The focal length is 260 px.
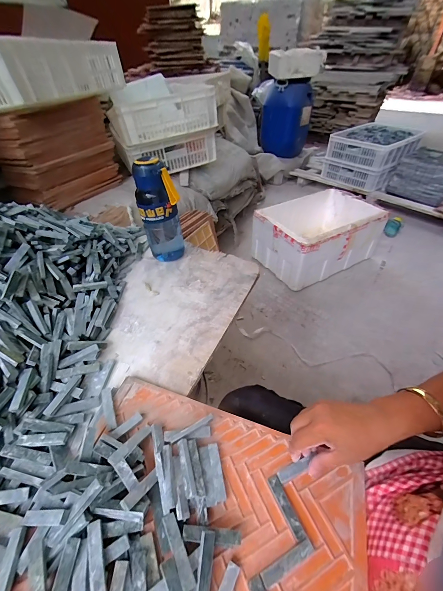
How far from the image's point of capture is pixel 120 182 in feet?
3.55

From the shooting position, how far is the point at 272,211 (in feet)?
4.50

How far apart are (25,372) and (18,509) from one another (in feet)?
0.55

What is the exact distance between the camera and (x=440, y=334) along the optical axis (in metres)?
1.02

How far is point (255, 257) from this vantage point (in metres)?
1.34

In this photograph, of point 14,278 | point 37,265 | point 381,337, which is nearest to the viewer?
point 14,278

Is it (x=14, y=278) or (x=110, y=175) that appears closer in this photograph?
(x=14, y=278)

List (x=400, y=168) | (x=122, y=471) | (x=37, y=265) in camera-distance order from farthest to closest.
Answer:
(x=400, y=168) > (x=37, y=265) > (x=122, y=471)

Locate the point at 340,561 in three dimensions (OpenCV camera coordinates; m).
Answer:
(0.129, 0.289, 0.286)

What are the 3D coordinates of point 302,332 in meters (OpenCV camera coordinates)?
(0.321, 0.145, 1.044)

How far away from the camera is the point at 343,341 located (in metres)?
1.00

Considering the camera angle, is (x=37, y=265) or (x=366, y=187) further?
(x=366, y=187)

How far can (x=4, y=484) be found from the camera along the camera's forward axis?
319mm

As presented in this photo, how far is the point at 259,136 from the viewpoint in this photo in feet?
8.02

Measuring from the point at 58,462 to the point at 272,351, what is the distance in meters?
0.76

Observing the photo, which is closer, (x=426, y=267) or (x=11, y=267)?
(x=11, y=267)

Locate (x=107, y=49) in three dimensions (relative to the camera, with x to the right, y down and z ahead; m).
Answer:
(-0.359, -0.773, 0.826)

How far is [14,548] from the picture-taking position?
269mm

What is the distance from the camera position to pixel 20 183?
84.1cm

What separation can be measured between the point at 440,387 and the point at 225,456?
281 mm

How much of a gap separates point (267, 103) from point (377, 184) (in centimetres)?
113.3

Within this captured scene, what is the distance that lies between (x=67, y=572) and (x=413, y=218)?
2.09m

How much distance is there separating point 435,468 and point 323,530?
156mm
